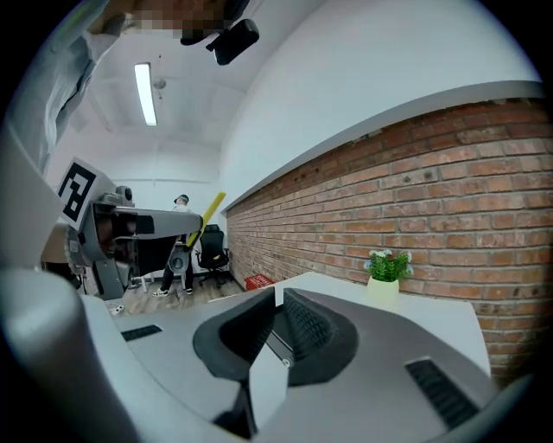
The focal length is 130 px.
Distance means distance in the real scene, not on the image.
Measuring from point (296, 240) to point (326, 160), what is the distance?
58.1 cm

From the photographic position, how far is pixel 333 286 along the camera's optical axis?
1.881 ft

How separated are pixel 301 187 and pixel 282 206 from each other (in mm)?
273

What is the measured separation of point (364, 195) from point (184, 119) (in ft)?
12.33

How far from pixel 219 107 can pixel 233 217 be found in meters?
2.35

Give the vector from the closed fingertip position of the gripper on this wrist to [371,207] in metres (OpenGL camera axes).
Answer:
(0.432, 0.117, -0.408)

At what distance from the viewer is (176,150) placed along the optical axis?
278.7cm

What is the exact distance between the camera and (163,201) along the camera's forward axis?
262.6cm

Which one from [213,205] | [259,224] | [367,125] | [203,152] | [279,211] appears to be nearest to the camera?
[213,205]

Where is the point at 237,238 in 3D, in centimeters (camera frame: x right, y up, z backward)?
(-74.2, -31.4, -234.3)

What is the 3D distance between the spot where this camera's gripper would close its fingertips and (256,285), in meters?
1.24

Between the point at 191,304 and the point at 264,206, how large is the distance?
1.96m

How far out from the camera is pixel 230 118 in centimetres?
241.2

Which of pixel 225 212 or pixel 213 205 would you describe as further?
pixel 225 212

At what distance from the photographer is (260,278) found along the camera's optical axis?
1.35 metres

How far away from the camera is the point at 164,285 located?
184.4cm

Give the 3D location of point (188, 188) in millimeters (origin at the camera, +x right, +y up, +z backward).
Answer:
(-2315, 871, -2979)

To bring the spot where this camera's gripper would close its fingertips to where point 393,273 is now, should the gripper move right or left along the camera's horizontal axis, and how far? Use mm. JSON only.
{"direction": "right", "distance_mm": 451}

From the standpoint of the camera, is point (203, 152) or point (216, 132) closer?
point (216, 132)

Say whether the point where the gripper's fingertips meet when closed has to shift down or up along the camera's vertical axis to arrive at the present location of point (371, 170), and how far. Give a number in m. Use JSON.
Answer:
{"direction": "up", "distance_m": 0.286}

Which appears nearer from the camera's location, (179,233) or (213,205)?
(179,233)

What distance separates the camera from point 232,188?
6.656 feet

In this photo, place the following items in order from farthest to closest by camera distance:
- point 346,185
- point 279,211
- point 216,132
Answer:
point 216,132 → point 279,211 → point 346,185

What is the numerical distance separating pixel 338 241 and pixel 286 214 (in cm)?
50.0

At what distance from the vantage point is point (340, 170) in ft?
2.10

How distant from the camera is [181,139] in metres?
2.81

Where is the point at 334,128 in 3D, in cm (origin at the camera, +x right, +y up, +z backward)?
(26.7, 43.2, -50.2)
